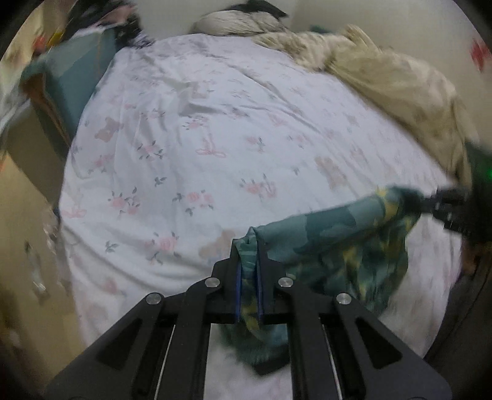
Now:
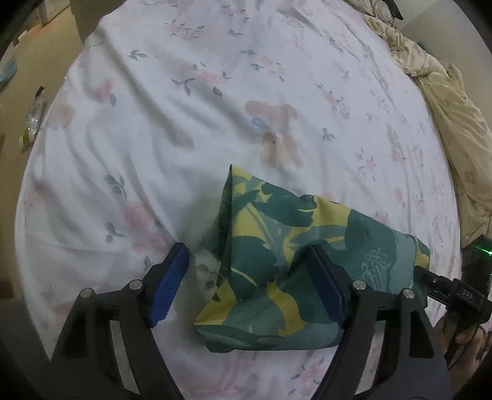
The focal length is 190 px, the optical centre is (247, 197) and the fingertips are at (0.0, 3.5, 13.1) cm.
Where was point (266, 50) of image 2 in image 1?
[189, 182]
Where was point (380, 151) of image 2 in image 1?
[314, 185]
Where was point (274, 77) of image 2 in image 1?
[205, 209]
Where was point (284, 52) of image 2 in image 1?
[202, 171]
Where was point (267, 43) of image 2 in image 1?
[187, 172]
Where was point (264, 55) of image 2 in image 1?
[189, 192]
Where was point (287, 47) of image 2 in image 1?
[203, 161]
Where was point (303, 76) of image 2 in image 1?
[226, 187]
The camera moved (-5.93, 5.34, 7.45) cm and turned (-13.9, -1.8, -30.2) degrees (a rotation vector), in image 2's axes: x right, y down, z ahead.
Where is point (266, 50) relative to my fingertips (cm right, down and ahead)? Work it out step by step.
In image 1: (189, 182)
Lens distortion: too large to triangulate
Estimated depth ≈ 16.9 cm
Right of the camera ≈ 2.2 cm
Down from the camera ≈ -17.0 cm
Offset = (right, down, depth) - fingertips = (2.2, -17.0, 16.9) - (0.0, 3.5, 13.1) = (2.2, -20.5, 3.8) cm
Between the fingers? no
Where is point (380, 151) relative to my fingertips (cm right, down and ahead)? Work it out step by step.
In image 1: (314, 185)
Lens distortion: too large to triangulate
Estimated depth ≈ 21.0 cm
Right of the camera ≈ 18.5 cm
Down from the camera ≈ -6.4 cm
Offset = (right, down, depth) - fingertips = (18.5, -6.4, 21.0) - (0.0, 3.5, 13.1) = (18.5, -9.9, 7.9) cm
Between the fingers? no
